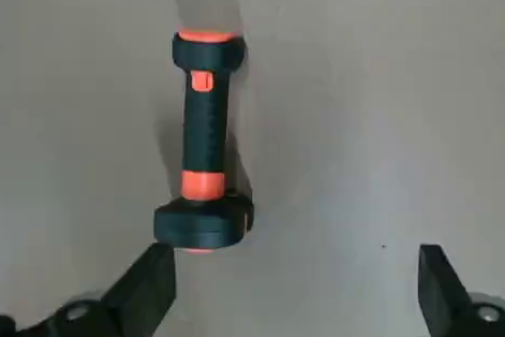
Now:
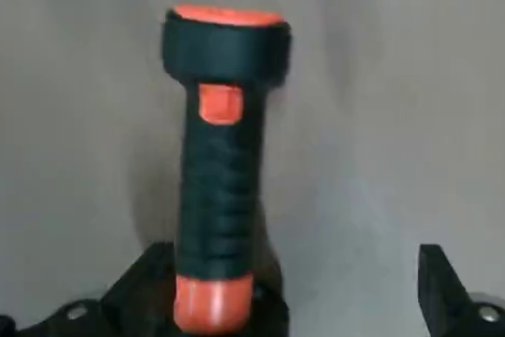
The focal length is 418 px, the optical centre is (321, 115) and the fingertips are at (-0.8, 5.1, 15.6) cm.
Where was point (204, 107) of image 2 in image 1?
[194, 83]
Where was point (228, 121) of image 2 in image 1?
[206, 89]
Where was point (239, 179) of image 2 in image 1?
[214, 119]
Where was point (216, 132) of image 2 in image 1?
[201, 95]
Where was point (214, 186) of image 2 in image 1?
[202, 123]
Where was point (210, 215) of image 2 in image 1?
[199, 138]
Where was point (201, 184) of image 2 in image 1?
[195, 122]
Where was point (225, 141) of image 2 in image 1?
[206, 99]
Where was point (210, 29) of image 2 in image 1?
[195, 44]
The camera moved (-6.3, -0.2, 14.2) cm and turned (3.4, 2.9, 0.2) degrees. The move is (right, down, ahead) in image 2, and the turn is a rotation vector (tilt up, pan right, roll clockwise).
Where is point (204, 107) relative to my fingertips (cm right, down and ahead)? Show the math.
Same point in image 1: (194, 83)
Lens distortion: small
Corrected for the turn = (194, 83) rotated by (-3.4, -2.9, -0.2) degrees = (171, 108)
Disparity in x = 171 − 204 = -33 px
Pixels from centre = 171 − 321 = -150 px
Depth = (focal length × move right − pixels from centre × move ahead) / disparity = (418 × (-6.3) − (-150) × 14.2) / (-33) = (-2633.4 − (-2130)) / (-33) = -503.4 / (-33) = 15.3 cm
Right of the camera = (x − centre x) × depth / focal length = (204 − 321) × 15.3 / 418 = -4.3 cm
Down from the camera = (y − centre y) × depth / focal length = (107 − 115) × 15.3 / 418 = -0.3 cm
From the fingertips = (right, down, depth) − fingertips = (-4.3, -0.3, 15.3) − (-0.8, 5.1, 15.6) = (-3.5, -5.4, -0.3) cm
Would the fingertips close on that exact spot? no
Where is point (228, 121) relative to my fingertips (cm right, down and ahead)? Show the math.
Same point in image 1: (206, 89)
Lens distortion: small
Corrected for the turn = (206, 89) rotated by (-3.4, -2.9, -0.2) degrees = (183, 114)
Disparity in x = 183 − 228 = -45 px
Pixels from centre = 183 − 321 = -138 px
Depth = (focal length × move right − pixels from centre × move ahead) / disparity = (418 × (-6.3) − (-138) × 14.2) / (-45) = (-2633.4 − (-1959.6)) / (-45) = -673.8 / (-45) = 15.0 cm
Right of the camera = (x − centre x) × depth / focal length = (228 − 321) × 15.0 / 418 = -3.3 cm
Down from the camera = (y − centre y) × depth / focal length = (121 − 115) × 15.0 / 418 = 0.2 cm
From the fingertips = (right, down, depth) − fingertips = (-3.3, 0.2, 15.0) − (-0.8, 5.1, 15.6) = (-2.5, -4.9, -0.6) cm
Would the fingertips close on that exact spot? no
